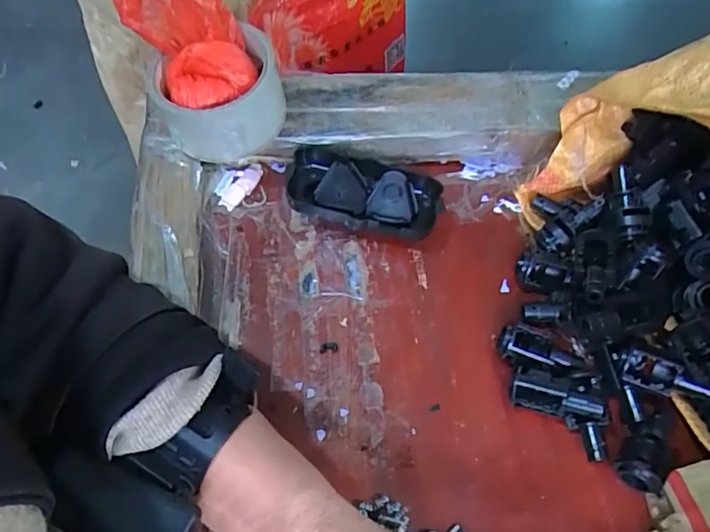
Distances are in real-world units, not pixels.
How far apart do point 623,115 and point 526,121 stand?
0.224 ft

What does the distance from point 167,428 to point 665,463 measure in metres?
0.288

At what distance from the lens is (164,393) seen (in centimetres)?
24.2

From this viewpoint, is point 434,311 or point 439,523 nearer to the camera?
point 439,523

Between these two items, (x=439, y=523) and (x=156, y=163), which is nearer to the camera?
(x=439, y=523)

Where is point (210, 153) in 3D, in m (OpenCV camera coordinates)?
(-0.103, -0.080, 0.383)

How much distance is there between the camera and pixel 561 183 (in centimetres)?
39.1

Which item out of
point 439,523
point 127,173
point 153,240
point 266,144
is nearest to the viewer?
point 439,523

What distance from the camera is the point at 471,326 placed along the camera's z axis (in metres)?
0.370

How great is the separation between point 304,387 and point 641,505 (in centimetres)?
21.4

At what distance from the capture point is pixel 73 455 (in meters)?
0.234

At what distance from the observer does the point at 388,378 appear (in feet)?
1.142

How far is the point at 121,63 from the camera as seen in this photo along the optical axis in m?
0.805

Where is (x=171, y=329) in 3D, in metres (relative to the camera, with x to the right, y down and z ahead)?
(-0.091, 0.032, 0.268)

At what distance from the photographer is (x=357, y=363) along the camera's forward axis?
1.148 ft

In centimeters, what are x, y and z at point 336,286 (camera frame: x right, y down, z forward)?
(-1.3, 1.5, 37.4)

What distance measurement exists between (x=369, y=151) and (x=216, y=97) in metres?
0.120

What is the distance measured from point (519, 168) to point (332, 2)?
1.323 feet

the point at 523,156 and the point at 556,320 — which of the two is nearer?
the point at 556,320

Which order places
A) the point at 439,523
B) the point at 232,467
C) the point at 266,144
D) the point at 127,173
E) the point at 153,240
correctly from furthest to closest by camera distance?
the point at 127,173 → the point at 266,144 → the point at 153,240 → the point at 439,523 → the point at 232,467

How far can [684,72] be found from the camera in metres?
0.339

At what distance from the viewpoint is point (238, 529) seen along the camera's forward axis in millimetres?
244

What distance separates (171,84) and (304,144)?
0.329ft
